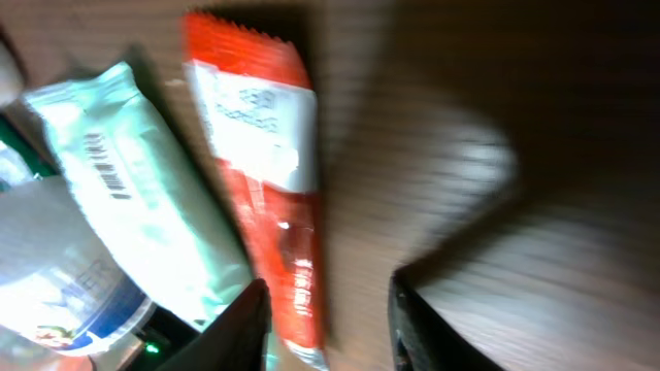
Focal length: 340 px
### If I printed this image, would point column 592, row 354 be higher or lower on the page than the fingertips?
lower

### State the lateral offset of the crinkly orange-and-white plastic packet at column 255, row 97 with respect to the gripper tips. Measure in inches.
0.6 to the left

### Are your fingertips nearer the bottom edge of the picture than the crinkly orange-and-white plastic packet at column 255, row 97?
yes

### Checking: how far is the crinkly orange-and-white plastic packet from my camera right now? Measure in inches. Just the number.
2.6

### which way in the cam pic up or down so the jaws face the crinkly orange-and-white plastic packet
up

